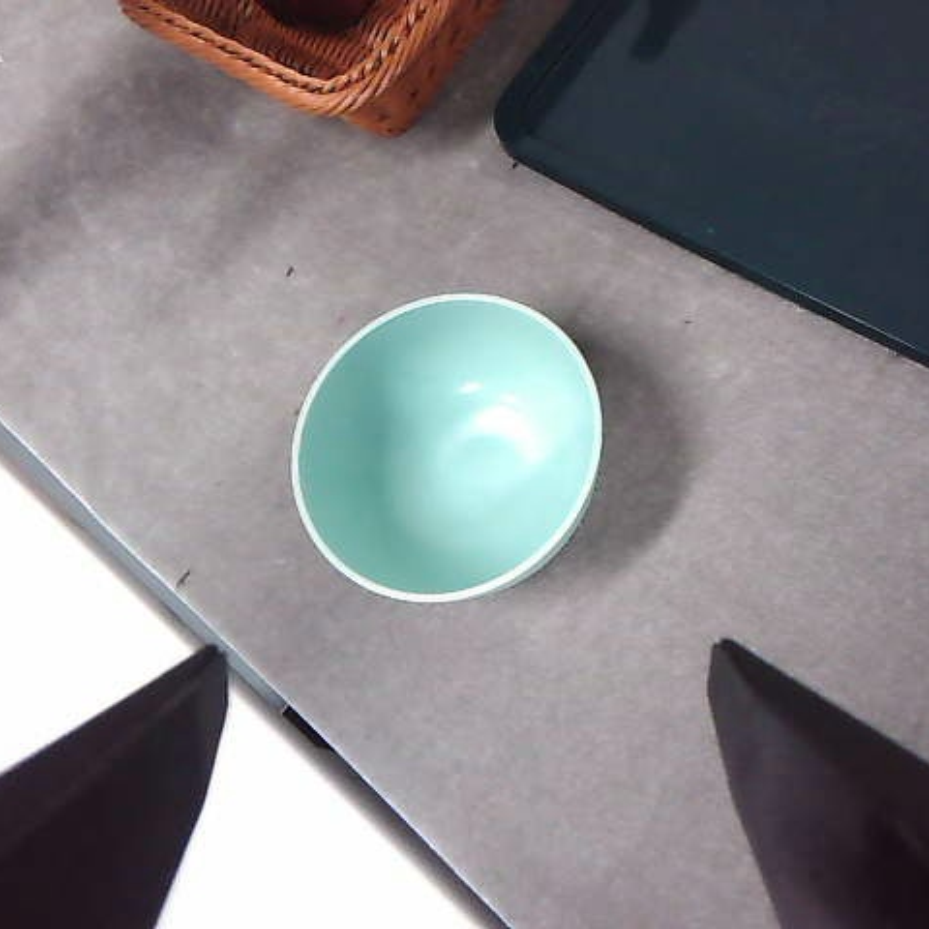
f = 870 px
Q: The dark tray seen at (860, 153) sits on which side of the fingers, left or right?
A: Right, no doubt.
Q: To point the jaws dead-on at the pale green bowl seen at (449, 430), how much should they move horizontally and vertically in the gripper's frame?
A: You'd move 0.8 cm left and 5.2 cm down.
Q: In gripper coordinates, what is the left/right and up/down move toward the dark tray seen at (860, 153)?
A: It's 16.0 cm right and 6.0 cm up in the gripper's frame.
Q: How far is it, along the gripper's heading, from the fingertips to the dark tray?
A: That'd be 27.6 cm.
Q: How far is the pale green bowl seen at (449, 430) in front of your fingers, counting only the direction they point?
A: About 25.4 cm along the axis.
